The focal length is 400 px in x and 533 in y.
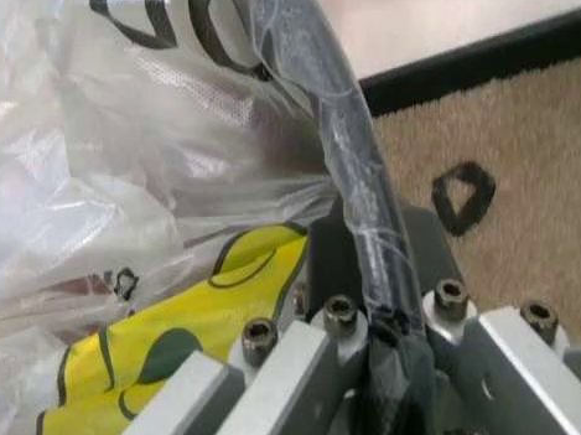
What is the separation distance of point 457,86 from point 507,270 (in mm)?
172

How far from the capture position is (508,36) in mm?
403

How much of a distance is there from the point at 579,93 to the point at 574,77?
17mm

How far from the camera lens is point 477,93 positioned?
17.67 inches

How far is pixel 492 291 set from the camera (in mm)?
376

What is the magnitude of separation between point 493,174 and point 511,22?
118 mm

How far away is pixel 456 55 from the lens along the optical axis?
42.6 centimetres

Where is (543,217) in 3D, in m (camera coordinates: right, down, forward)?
(0.249, 0.000, 0.378)

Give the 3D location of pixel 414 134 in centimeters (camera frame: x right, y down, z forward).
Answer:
(14.8, -7.4, 46.9)

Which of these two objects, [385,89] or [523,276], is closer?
[523,276]

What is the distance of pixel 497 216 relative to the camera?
39.6 centimetres

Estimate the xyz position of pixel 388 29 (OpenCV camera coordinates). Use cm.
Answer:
(10.4, -15.0, 41.6)

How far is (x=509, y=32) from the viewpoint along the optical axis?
400 millimetres

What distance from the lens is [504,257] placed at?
38.1 cm

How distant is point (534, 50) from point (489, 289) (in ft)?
0.664

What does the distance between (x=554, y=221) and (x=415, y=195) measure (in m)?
0.137

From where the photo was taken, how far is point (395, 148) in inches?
18.67

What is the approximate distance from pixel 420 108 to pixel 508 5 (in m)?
0.127

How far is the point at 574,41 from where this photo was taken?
39.7 cm

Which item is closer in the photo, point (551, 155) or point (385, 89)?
point (551, 155)
